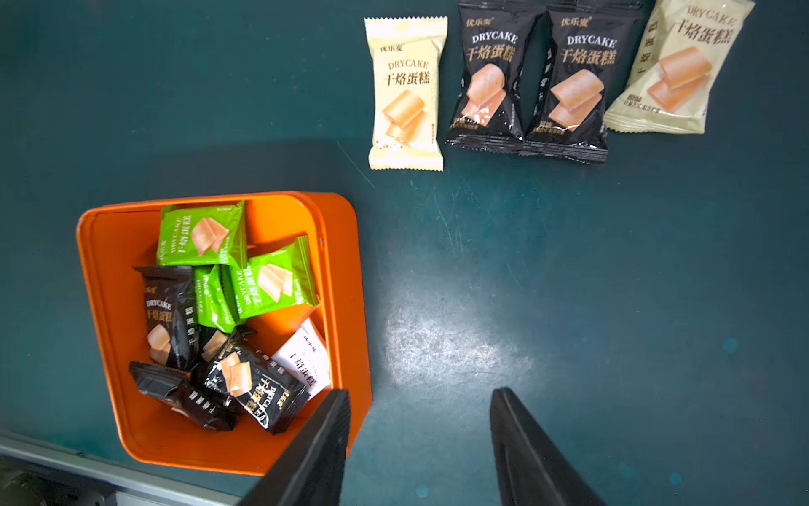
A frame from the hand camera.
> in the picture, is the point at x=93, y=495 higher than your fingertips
No.
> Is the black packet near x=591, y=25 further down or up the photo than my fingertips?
The black packet near x=591, y=25 is further up in the photo.
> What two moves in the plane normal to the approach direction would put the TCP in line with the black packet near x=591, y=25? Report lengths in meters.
You'd go 0.111 metres right and 0.125 metres up.
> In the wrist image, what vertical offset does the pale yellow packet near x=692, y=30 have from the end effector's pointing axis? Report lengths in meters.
Estimate: 0.121 metres up.
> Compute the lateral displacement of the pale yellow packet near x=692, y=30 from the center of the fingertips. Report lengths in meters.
Looks like 0.165 metres right.
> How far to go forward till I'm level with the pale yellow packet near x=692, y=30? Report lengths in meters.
Roughly 0.139 metres.
